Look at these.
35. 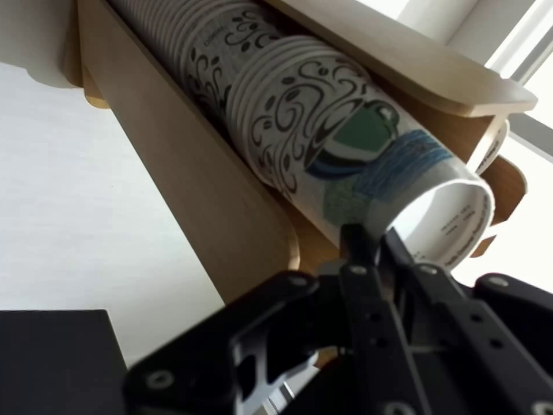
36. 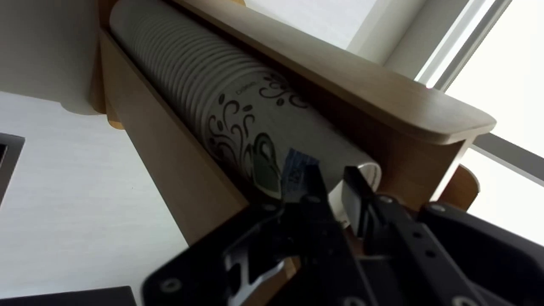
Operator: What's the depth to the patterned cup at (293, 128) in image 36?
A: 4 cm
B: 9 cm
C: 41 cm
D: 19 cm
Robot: D
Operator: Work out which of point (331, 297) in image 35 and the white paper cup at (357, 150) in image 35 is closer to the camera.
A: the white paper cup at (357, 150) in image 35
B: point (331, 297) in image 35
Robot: B
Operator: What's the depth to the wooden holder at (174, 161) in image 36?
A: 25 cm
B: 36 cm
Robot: A
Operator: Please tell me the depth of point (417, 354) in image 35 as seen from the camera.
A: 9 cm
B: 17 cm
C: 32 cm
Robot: A
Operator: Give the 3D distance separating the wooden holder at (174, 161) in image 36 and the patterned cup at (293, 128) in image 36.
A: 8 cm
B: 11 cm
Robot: B
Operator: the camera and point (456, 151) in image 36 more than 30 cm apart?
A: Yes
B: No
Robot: B
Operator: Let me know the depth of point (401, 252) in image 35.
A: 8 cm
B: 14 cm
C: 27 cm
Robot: B
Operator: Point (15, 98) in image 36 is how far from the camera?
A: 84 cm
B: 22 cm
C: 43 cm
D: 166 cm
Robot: C
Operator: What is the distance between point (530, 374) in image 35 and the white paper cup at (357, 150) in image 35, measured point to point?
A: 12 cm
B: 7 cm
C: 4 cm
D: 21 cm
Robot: A
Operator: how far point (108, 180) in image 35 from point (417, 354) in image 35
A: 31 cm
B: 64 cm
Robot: B
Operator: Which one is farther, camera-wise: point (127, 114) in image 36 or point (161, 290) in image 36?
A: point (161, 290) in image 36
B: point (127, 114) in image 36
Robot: B
